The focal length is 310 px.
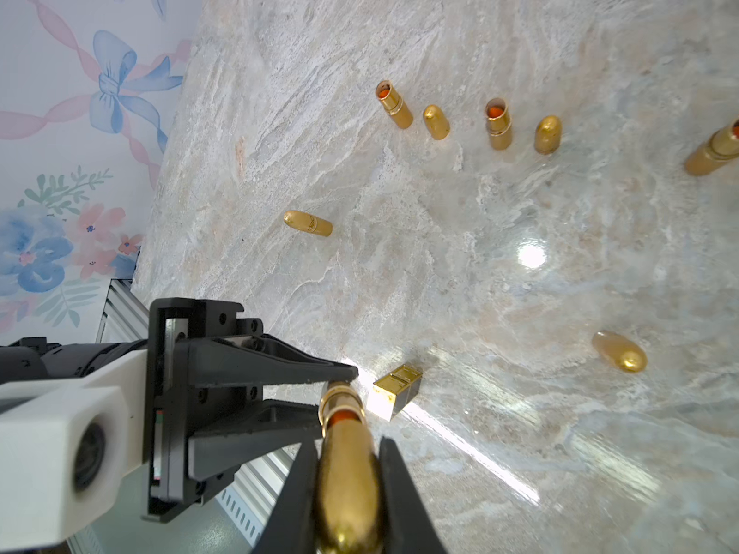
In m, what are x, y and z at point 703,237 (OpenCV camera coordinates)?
(0.237, -0.026, 0.234)

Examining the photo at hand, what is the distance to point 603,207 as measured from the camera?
0.851ft

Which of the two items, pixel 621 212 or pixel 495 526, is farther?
pixel 495 526

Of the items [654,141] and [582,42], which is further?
[582,42]

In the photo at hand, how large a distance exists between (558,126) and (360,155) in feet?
0.640

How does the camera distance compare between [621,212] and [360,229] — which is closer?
[621,212]

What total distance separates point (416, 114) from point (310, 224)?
0.156m

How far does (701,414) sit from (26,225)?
84.1cm

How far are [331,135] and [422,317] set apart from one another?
0.232 meters

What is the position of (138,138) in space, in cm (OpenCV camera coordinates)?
(-42.7, -23.9, 54.9)

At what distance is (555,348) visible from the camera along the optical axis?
10.66 inches

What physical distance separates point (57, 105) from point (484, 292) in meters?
0.657

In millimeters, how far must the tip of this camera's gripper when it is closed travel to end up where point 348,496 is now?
28

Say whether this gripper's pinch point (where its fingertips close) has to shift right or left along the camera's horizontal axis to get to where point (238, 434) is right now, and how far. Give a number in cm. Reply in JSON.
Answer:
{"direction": "left", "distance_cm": 5.7}

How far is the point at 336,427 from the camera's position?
3.59 inches

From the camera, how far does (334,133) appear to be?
376 millimetres

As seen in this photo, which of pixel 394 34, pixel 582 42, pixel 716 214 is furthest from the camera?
pixel 394 34

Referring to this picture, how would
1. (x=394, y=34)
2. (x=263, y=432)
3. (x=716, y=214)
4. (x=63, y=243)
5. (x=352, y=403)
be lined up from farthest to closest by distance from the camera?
(x=63, y=243) > (x=394, y=34) > (x=716, y=214) > (x=263, y=432) > (x=352, y=403)

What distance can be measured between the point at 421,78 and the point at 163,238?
1.597 feet

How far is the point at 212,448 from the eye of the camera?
139 millimetres

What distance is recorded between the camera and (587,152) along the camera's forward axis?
0.265m

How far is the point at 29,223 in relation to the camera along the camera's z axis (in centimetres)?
47.2

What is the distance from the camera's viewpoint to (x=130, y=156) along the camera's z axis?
55.0 cm

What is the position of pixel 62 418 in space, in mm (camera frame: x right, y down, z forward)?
(-87, 38, 83)

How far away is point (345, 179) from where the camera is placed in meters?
0.368

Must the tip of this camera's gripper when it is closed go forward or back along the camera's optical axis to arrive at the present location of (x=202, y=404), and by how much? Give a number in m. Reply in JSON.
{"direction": "forward", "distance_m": 0.053}

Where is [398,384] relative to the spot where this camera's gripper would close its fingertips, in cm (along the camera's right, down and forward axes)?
(2.9, 3.9, 18.2)
